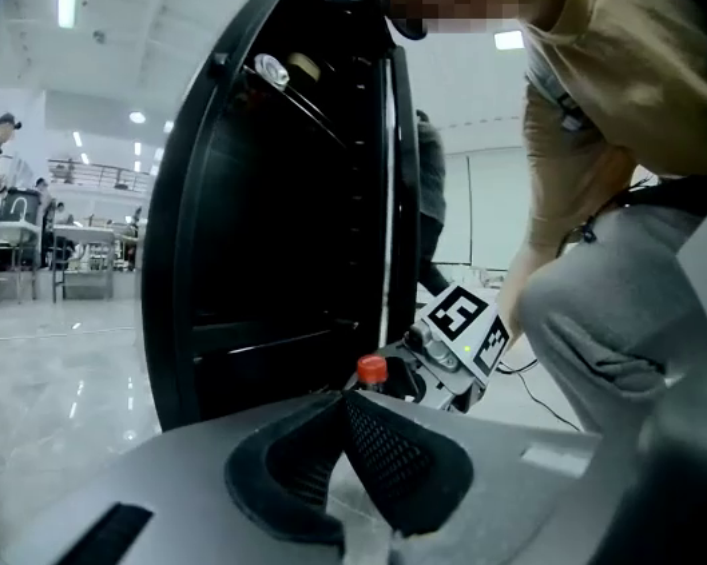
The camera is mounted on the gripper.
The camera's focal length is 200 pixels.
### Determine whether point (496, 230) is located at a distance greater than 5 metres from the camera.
No.

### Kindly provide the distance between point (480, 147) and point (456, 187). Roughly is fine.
0.8 metres.

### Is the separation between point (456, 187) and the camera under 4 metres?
Yes.

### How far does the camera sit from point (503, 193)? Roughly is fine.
2.6 metres.

